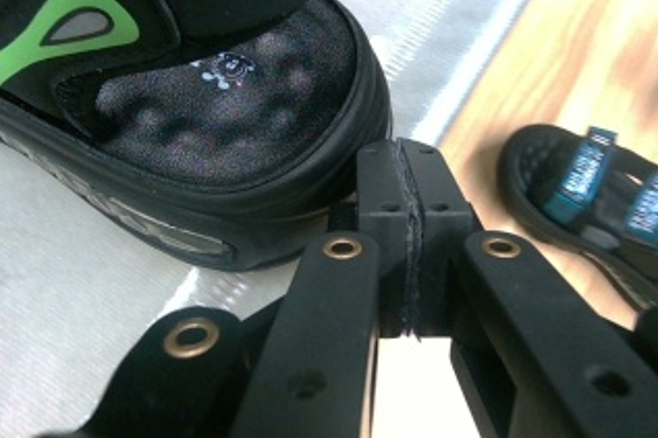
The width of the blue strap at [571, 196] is 0.021 m.
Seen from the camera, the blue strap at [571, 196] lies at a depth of 0.279 m.
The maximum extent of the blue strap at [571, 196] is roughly 0.069 m.
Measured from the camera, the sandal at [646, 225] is 0.256 m away.
